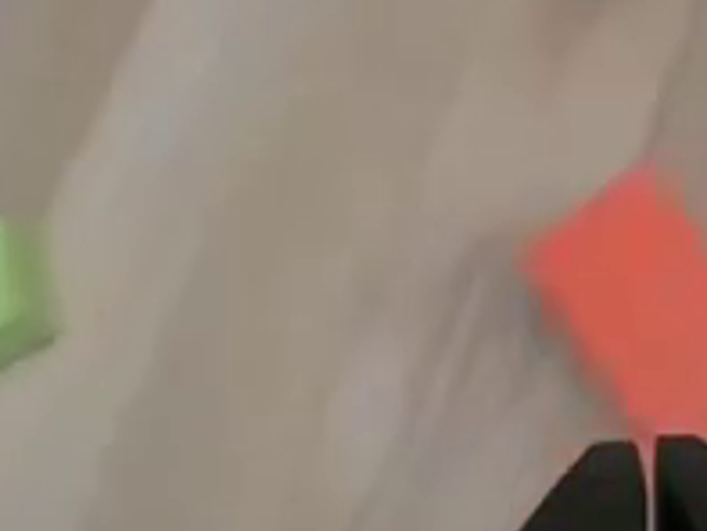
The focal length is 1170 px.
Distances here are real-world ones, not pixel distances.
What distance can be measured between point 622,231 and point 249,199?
3.66 inches

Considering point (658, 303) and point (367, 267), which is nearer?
point (658, 303)

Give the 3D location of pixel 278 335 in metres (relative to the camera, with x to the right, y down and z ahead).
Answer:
(-0.015, 0.015, 0.245)

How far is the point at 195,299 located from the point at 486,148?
0.232ft

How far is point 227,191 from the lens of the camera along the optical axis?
26.8 centimetres

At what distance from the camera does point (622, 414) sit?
20.5 cm

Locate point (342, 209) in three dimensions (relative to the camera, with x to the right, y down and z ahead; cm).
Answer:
(-0.2, -1.2, 25.2)

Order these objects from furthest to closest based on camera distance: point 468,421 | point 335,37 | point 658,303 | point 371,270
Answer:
point 335,37 > point 371,270 > point 468,421 > point 658,303

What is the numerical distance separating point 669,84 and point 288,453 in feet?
0.347

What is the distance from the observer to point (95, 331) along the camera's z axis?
0.876 feet

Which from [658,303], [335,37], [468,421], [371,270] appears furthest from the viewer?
[335,37]

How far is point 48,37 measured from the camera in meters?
0.317

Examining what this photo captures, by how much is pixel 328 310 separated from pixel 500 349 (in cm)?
4.0

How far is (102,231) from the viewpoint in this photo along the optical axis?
0.279 m

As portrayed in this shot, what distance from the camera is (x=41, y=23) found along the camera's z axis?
32.1 centimetres

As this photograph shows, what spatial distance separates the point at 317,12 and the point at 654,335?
0.127 m

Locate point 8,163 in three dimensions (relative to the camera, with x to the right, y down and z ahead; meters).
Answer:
(-0.083, -0.025, 0.302)

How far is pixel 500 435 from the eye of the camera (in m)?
0.214

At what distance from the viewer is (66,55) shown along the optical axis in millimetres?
310

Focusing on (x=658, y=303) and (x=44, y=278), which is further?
(x=44, y=278)

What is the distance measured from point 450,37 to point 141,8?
0.293ft

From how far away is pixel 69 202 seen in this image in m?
0.288

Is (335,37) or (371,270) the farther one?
(335,37)
